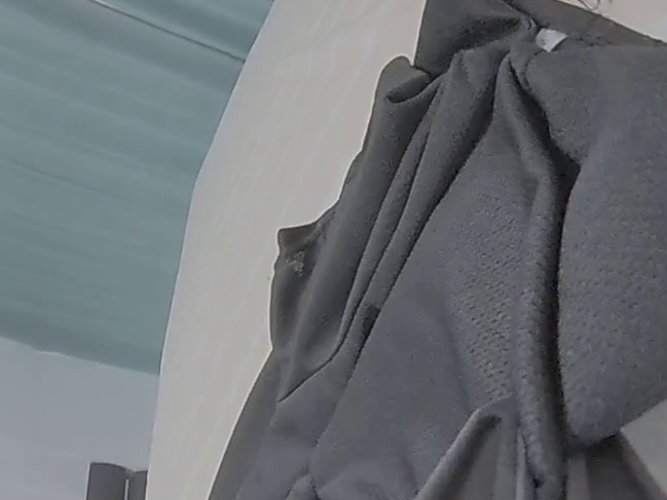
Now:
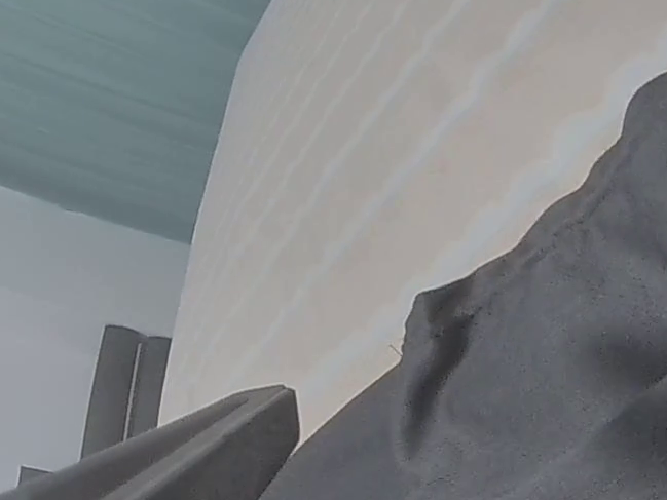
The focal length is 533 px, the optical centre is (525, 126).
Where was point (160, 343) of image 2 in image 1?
[147, 477]
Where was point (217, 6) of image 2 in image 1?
[170, 135]
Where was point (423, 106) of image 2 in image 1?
[310, 200]
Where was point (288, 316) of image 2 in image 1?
[227, 404]
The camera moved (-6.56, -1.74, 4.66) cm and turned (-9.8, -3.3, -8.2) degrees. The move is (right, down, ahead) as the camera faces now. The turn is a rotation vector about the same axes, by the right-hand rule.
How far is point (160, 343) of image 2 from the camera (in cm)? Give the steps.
Match in image 1: (147, 477)
Lens distortion: too large to triangulate
Depth by eye ≈ 184.0 cm
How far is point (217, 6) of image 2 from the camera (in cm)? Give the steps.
Match in image 1: (170, 135)
Lens distortion: too large to triangulate
Depth by eye ≈ 161.1 cm
